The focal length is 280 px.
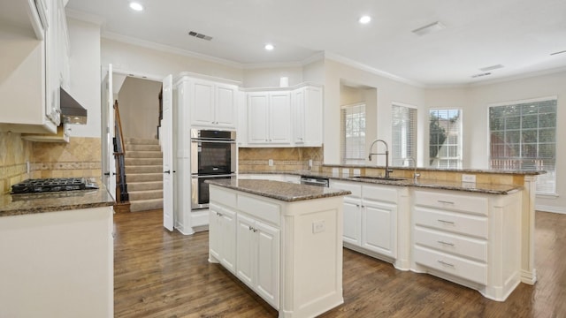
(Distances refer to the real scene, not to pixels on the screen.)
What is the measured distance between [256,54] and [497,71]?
5121 mm

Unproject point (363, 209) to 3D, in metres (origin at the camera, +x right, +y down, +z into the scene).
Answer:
(0.93, 0.59, 3.26)

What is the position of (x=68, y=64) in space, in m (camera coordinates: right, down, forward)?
(-2.45, -1.08, 3.21)

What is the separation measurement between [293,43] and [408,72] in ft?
9.82

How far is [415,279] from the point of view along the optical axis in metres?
2.71

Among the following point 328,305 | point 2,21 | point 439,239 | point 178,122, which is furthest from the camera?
point 178,122

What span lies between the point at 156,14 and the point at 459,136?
718cm

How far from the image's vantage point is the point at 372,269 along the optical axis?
116 inches

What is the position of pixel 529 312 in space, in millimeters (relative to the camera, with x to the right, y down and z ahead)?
(1899, 1183, 2164)

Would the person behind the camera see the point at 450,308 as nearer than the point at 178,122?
Yes

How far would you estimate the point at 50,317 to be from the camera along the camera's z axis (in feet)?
4.99

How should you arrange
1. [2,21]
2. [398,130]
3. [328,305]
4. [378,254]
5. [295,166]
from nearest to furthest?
[2,21]
[328,305]
[378,254]
[295,166]
[398,130]

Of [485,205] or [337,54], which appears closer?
[485,205]

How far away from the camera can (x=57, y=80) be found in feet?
6.57

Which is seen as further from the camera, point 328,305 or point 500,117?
point 500,117

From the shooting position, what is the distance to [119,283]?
2596 mm

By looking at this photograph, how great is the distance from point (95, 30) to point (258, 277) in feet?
12.3

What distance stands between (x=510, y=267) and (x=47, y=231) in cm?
349

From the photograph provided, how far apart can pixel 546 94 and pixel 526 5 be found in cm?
375

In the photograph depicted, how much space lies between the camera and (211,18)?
3.69m

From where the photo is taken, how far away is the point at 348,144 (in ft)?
21.4

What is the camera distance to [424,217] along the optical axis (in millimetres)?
2754

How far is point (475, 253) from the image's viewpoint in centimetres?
243
